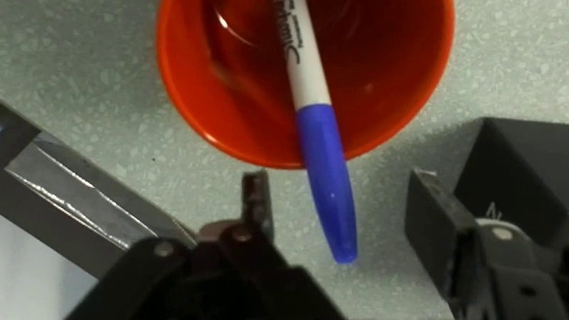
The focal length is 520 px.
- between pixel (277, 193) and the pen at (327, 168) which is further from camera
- Pixel (277, 193) is deeper.
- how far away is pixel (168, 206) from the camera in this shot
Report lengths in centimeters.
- Maybe 29.2 centimeters.
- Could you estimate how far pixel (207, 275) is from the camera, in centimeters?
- Estimated at 11.7 centimeters.
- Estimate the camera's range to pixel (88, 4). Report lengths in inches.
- Approximately 8.9 inches.
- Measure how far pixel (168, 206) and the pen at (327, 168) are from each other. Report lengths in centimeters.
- It's about 15.2 centimeters.
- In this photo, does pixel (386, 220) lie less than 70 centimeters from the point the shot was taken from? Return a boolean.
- true
